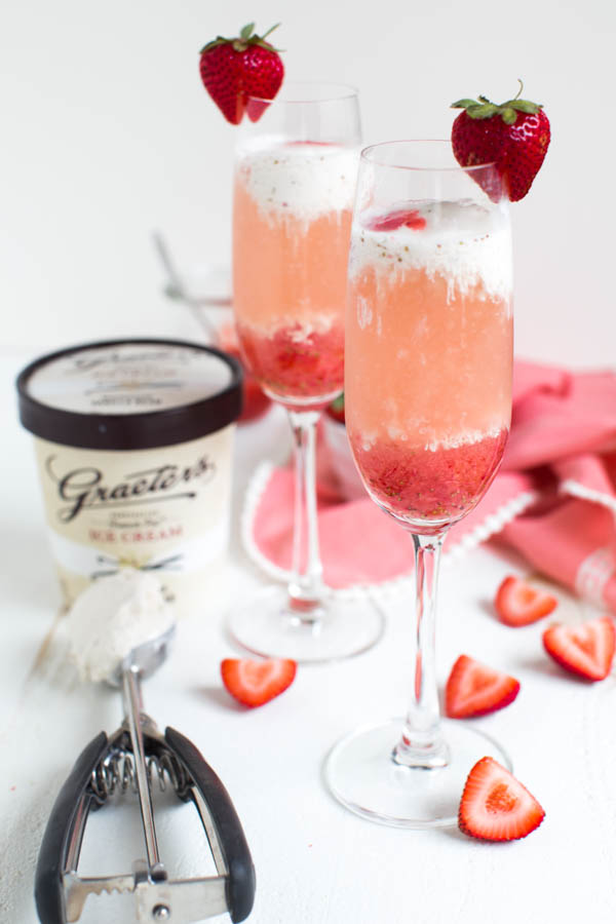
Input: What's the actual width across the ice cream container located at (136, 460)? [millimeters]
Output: I'd put it at 81 millimeters.
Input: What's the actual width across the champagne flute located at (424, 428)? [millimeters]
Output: I'd put it at 52 millimeters.
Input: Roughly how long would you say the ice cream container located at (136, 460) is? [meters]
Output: Best guess, 0.116 meters.
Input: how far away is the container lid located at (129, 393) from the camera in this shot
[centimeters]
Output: Roughly 64.6 centimeters from the viewpoint.
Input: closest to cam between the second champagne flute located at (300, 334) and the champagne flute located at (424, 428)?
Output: The champagne flute is closer.
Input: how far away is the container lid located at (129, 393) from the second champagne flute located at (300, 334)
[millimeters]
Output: Just about 86 millimeters.
